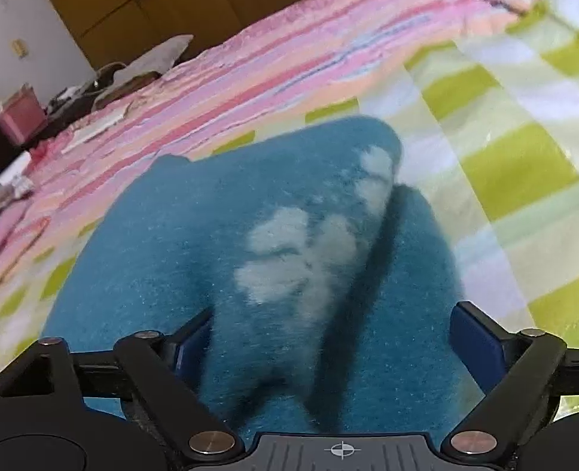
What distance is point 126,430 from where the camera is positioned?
0.199ft

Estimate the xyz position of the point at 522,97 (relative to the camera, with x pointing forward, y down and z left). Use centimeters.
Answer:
(25.6, -9.1, -15.3)

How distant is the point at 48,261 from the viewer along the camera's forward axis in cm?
52.6

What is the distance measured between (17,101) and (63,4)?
2.968 feet

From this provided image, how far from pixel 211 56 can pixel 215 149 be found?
63.7cm

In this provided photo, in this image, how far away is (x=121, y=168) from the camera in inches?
26.34

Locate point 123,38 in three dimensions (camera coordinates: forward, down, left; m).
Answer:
(2.029, -0.985, 0.881)

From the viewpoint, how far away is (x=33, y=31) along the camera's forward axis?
1751mm

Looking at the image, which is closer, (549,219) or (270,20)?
(549,219)

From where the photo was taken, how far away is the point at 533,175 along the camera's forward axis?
207mm

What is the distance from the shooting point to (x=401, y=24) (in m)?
0.505

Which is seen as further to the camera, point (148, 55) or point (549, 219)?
point (148, 55)

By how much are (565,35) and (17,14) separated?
7.353ft

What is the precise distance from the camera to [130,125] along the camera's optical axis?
0.849 metres

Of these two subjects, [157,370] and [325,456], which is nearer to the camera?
[325,456]

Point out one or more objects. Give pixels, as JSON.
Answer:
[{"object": "garment", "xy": [200, 245]}]

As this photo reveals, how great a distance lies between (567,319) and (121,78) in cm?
154.8

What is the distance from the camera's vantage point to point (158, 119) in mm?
761
